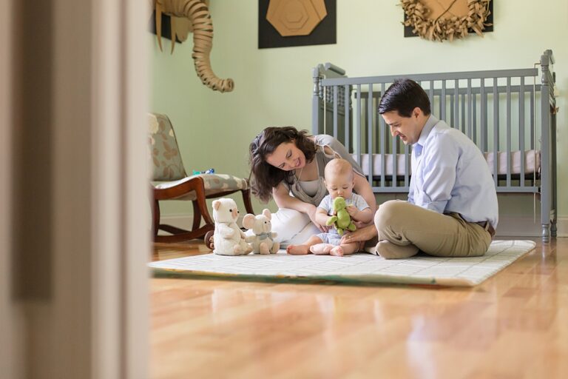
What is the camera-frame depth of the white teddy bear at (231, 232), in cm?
284.6
